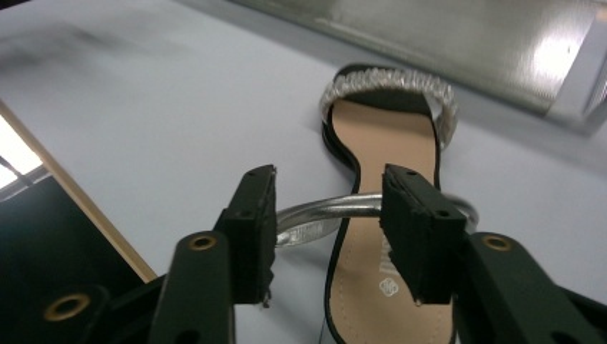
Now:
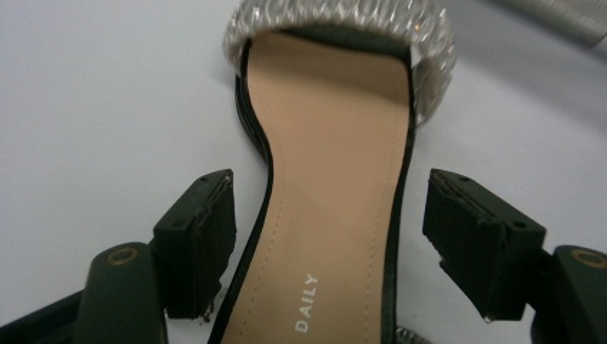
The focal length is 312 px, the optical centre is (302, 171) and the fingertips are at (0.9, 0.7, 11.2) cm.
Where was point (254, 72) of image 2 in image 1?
[336, 119]
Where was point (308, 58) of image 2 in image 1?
[371, 111]
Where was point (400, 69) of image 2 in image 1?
[426, 120]
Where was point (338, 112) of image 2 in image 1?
[393, 138]
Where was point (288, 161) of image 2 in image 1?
[368, 166]
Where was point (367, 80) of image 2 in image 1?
[407, 124]
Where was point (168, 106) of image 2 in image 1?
[276, 142]
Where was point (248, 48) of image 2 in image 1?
[331, 108]
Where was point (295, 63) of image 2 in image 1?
[364, 114]
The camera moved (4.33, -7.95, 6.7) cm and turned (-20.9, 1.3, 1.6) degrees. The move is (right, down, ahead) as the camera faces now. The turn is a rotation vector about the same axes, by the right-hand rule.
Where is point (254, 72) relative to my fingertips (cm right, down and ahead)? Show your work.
Same point in image 1: (336, 119)
Lens distortion: small
With the camera's turn undone = (336, 119) rotated by (20.9, -1.3, -1.6) degrees = (330, -13)
Parallax in y = -13 - 72 = -85 px
Pixels from centre = -13 - 171 = -184 px
Depth = (focal length · move down - pixels from centre · move ahead) / parallax = (312 · (-7.95) - (-184) · 6.7) / (-85) = (-2480.4 - (-1232.8)) / (-85) = -1247.6 / (-85) = 14.7 cm
Right of the camera = (x - centre x) · depth / focal length = (254 - 302) · 14.7 / 312 = -2.3 cm
Down from the camera = (y - centre y) · depth / focal length = (72 - 171) · 14.7 / 312 = -4.7 cm
From the fingertips = (right, down, depth) - fingertips = (-2.3, -4.7, 14.7) - (0.9, 0.7, 11.2) = (-3.2, -5.4, 3.5) cm
Would the fingertips close on that exact spot? no
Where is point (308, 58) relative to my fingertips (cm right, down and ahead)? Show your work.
Same point in image 1: (371, 111)
Lens distortion: small
With the camera's turn undone = (371, 111) rotated by (20.9, -1.3, -1.6) degrees = (370, -24)
Parallax in y = -24 - 58 = -82 px
Pixels from centre = -24 - 171 = -195 px
Depth = (focal length · move down - pixels from centre · move ahead) / parallax = (312 · (-7.95) - (-195) · 6.7) / (-82) = (-2480.4 - (-1306.5)) / (-82) = -1173.9 / (-82) = 14.3 cm
Right of the camera = (x - centre x) · depth / focal length = (308 - 302) · 14.3 / 312 = 0.3 cm
Down from the camera = (y - centre y) · depth / focal length = (58 - 171) · 14.3 / 312 = -5.2 cm
From the fingertips = (right, down, depth) - fingertips = (0.3, -5.2, 14.3) - (0.9, 0.7, 11.2) = (-0.6, -5.9, 3.1) cm
Would the fingertips close on that exact spot? no
